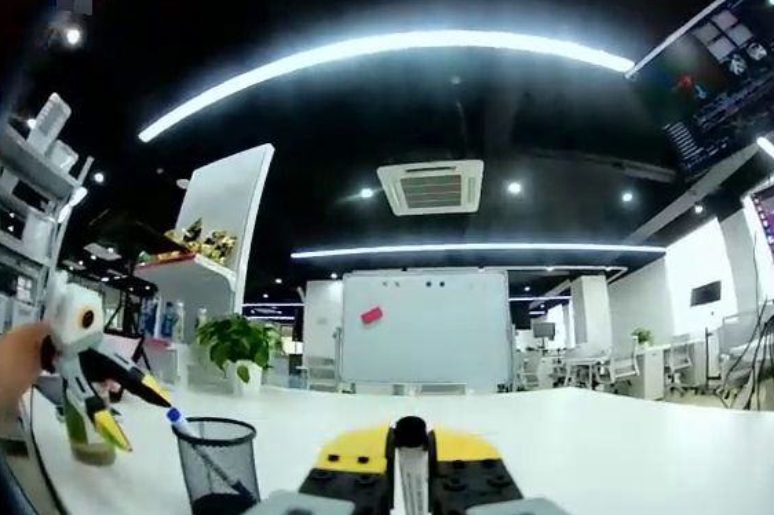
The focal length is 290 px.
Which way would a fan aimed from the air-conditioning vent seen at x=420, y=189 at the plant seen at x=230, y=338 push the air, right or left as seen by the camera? Left
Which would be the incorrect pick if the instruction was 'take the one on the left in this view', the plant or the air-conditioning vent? The air-conditioning vent
